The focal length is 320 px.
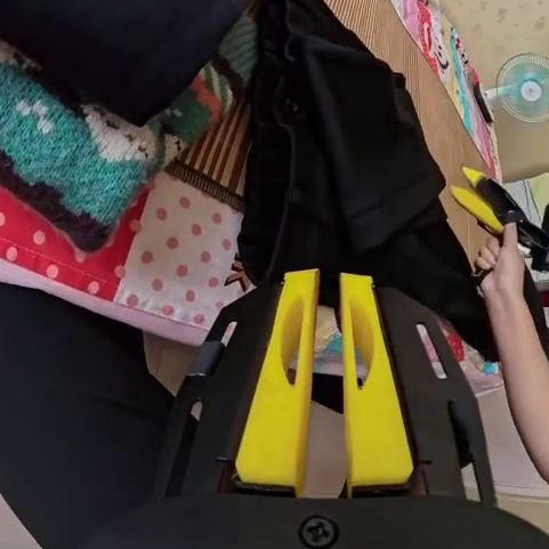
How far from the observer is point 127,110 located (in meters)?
0.142

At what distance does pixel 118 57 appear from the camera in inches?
4.77

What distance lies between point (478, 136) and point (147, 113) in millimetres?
1503

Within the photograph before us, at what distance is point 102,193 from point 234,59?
0.215 metres

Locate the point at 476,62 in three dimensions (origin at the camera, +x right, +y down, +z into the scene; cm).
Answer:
(113.3, -128.5, 140.5)

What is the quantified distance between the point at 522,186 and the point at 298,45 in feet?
8.563

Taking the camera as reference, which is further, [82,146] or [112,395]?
[112,395]

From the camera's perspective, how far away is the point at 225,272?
0.951 feet

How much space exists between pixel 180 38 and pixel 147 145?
0.204ft

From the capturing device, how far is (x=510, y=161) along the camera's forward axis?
1950mm

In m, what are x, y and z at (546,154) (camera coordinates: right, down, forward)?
(1.994, -0.937, 1.744)

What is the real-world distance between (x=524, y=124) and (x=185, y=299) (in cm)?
246.9

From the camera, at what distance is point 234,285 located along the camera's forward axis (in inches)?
11.56

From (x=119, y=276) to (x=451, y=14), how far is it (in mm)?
1991

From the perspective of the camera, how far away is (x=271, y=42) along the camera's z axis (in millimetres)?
314

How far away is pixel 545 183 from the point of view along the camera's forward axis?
1.885 m

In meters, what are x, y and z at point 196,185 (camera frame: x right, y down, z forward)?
(-0.069, -0.076, 0.273)

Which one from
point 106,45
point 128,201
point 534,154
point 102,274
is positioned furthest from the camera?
point 534,154

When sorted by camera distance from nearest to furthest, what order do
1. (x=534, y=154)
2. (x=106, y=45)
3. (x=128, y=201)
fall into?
(x=106, y=45)
(x=128, y=201)
(x=534, y=154)

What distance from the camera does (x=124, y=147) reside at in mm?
161

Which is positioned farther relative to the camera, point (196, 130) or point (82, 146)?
point (196, 130)

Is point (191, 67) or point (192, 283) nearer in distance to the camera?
point (191, 67)

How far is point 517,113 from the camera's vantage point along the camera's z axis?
51.95 inches
